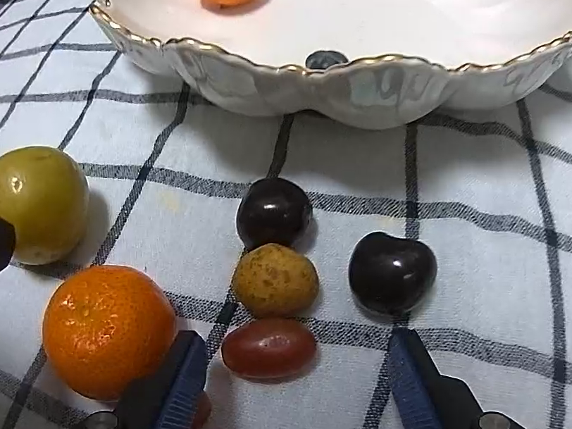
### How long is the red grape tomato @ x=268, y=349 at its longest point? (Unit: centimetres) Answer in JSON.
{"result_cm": 3.0}

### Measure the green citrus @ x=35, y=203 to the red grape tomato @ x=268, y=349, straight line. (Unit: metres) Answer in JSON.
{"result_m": 0.099}

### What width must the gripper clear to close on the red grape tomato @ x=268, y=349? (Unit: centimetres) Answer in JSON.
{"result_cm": 2.0}

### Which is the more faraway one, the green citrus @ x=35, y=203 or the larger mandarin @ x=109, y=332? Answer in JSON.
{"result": "green citrus"}

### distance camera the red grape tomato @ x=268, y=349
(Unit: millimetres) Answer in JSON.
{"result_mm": 129}

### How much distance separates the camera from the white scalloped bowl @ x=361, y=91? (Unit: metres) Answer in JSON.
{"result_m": 0.130}

